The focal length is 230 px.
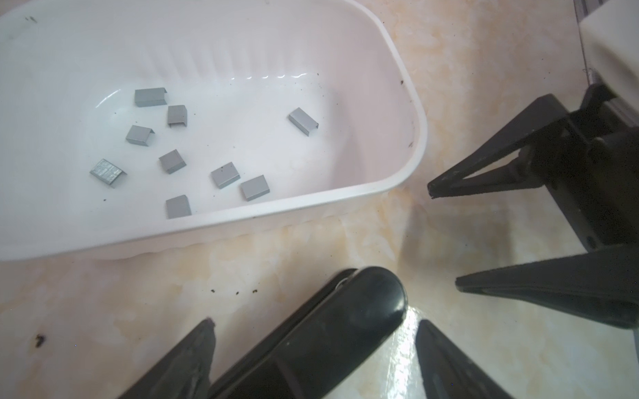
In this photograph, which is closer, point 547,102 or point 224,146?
point 547,102

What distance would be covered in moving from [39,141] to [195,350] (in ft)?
0.563

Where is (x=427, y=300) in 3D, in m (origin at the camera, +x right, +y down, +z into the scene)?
(0.077, 0.068, 0.169)

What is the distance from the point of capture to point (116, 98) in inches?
7.51

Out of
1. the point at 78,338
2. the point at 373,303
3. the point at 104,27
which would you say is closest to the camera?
the point at 373,303

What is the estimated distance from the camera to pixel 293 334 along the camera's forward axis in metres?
0.104

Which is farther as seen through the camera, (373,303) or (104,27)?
(104,27)

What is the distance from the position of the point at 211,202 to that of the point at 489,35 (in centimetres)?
38.5

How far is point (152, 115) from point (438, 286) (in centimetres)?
26.6

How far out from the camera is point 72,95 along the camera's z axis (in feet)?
0.544

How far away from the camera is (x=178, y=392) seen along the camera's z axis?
2.74 inches

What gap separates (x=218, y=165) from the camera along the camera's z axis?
18.4 cm

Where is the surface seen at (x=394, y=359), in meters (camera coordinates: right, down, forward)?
(0.049, 0.098, 0.152)

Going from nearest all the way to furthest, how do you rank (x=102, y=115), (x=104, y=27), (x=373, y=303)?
1. (x=373, y=303)
2. (x=104, y=27)
3. (x=102, y=115)

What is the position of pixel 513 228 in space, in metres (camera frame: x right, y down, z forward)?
(0.164, 0.023, 0.201)

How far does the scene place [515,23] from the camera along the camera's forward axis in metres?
0.323

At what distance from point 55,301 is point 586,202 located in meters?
0.329

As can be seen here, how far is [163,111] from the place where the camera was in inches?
7.75

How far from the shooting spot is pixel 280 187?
184 mm

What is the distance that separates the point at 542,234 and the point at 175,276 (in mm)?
293

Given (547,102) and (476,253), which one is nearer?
(547,102)

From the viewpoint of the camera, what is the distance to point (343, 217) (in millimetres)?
185

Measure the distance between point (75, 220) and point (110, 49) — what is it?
0.123 m
